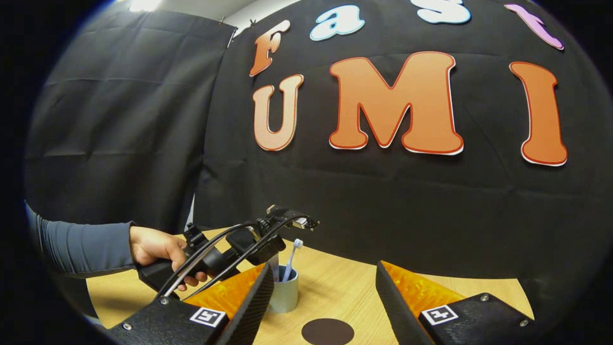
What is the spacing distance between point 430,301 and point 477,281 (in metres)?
0.539

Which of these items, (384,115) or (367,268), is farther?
(367,268)

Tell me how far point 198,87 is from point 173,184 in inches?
22.02

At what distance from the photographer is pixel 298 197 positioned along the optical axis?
26.68 inches

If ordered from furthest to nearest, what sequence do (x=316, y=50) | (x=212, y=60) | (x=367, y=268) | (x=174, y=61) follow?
1. (x=212, y=60)
2. (x=174, y=61)
3. (x=316, y=50)
4. (x=367, y=268)

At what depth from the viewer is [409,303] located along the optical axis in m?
0.075

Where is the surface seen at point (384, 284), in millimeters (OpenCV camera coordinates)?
(50, 84, 110)

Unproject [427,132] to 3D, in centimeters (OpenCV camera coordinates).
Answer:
(27.2, -10.7, 39.7)

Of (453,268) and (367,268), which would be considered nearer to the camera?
(453,268)

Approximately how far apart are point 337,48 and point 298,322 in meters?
0.816

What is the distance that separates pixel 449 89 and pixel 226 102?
36.52 inches

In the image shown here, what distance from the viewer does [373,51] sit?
46.3cm

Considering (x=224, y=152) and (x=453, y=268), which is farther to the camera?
(x=224, y=152)

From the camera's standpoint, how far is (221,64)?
3.049 ft

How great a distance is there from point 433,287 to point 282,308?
34.3cm

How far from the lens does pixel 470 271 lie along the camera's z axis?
0.347 m

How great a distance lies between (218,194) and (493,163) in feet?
3.412

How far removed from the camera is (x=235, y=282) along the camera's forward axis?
0.109 metres

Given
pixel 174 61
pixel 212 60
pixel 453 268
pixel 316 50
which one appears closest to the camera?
pixel 453 268

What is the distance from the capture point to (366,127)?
49.7cm

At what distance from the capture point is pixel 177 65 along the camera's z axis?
73.6cm

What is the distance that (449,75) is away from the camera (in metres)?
0.339

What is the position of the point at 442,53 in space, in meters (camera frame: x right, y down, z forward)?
(0.325, -0.340, 0.337)
